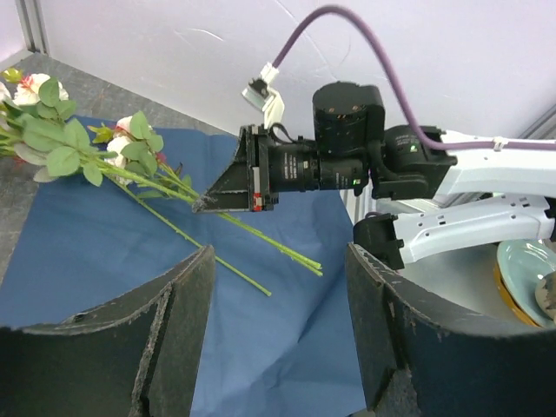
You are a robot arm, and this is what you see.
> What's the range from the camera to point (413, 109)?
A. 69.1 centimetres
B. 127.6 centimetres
A
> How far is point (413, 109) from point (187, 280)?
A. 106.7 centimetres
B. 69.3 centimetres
B
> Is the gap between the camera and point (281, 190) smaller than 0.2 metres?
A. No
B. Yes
A
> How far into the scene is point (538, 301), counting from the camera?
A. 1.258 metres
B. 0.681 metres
B
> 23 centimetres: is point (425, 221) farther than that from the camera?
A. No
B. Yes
B
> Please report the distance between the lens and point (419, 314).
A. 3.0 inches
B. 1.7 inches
A
